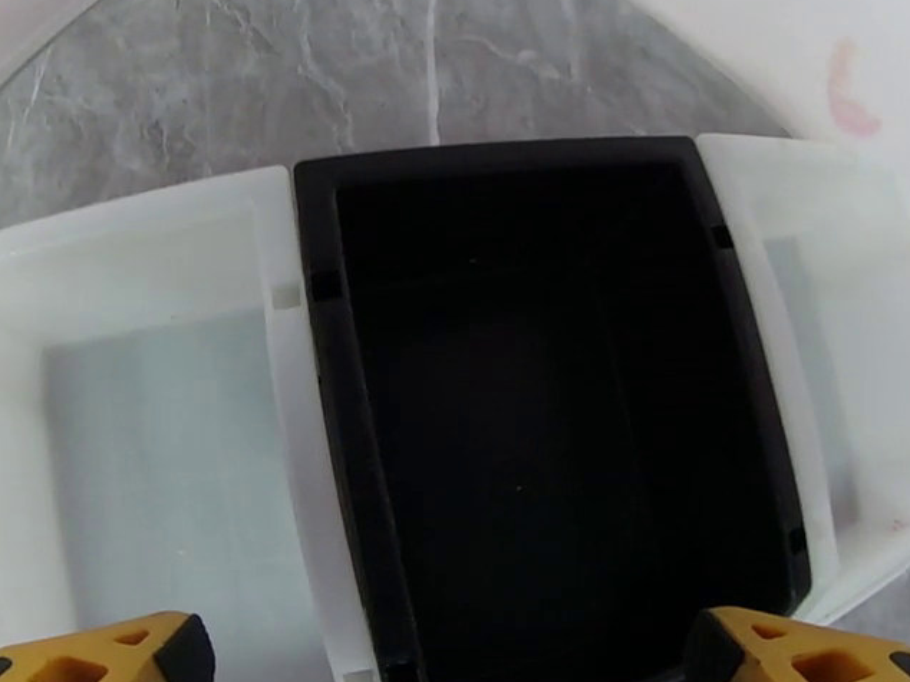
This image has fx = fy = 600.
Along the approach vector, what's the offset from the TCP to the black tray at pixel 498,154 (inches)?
4.0
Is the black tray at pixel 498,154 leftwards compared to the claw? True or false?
false
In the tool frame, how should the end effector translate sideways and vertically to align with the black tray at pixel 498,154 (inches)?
right by 0.4; up by 2.4
